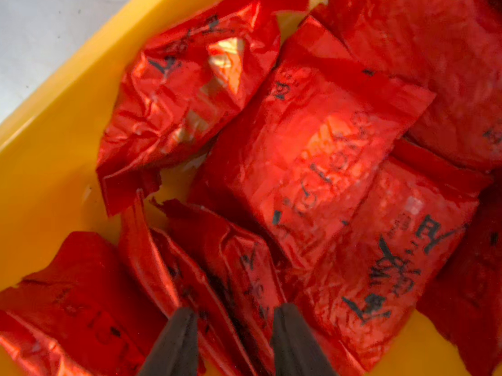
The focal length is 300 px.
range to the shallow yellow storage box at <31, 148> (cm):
9
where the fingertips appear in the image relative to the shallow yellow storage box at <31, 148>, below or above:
below
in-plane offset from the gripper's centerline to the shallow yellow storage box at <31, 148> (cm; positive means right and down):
[-6, -5]
